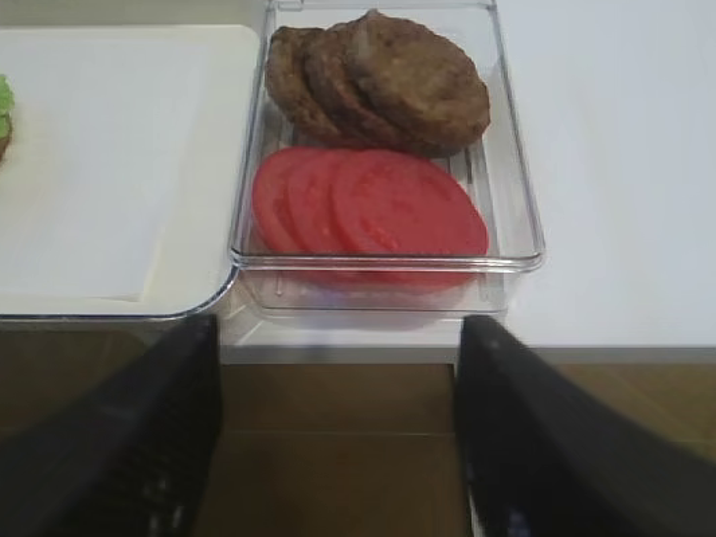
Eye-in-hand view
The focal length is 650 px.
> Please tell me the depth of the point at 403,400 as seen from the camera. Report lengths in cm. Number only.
118.6
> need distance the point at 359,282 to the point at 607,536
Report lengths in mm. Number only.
235
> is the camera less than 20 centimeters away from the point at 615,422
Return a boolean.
True
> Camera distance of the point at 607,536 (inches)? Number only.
2.4
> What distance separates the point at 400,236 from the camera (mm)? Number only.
307
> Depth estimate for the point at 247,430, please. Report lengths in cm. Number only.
116.4
